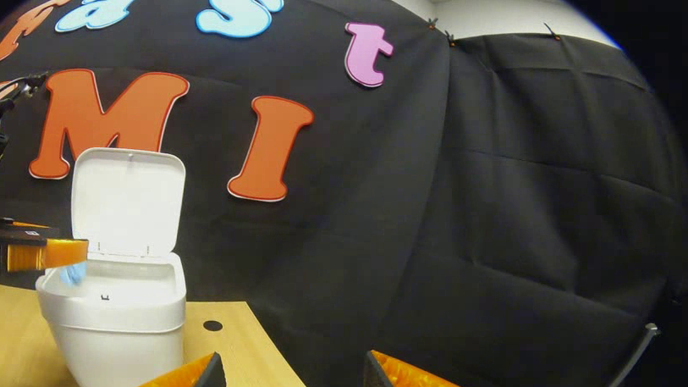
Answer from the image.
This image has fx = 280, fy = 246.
Query: Which one's further back, the surface at (265, 208) or the surface at (153, 57)?
Result: Farther: the surface at (265, 208)
Query: Tell which is farther away: the surface at (498, 378) or the surface at (257, 310).
Result: The surface at (257, 310) is further away.
Query: Estimate the camera's range to the surface at (377, 231). (Unit: centimeters)
Result: Roughly 74.1 centimetres.
Query: Checking: how far is the surface at (75, 212) from my camera right now (centimeters)?
Result: About 26.7 centimetres.
Query: 52 centimetres — is the surface at (140, 260) closer than that to the camera?
Result: Yes
Query: Find the distance between the surface at (377, 231) and the surface at (75, 212). (Unit: centimeters)
Result: My estimate is 69.7 centimetres.
